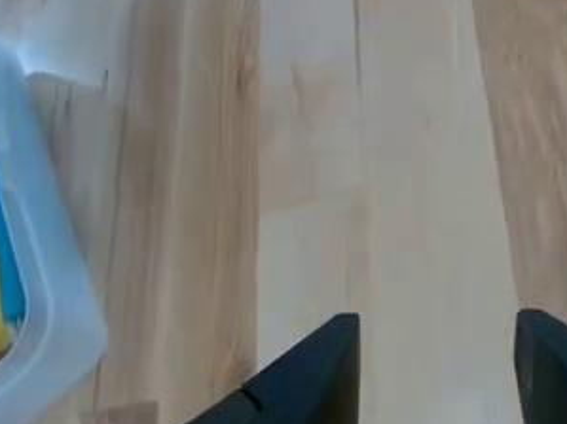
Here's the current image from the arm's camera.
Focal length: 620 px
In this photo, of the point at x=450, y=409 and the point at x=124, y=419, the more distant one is the point at x=124, y=419.
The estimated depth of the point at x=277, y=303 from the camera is 202 mm.
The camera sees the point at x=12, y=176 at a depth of 263 mm.
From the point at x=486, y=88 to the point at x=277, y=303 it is 95 mm.
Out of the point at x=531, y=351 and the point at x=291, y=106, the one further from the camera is the point at x=291, y=106.
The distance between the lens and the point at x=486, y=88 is 181 mm.
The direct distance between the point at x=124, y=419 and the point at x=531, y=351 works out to 175 mm.
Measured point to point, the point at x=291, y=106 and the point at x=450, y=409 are 124 mm apart.
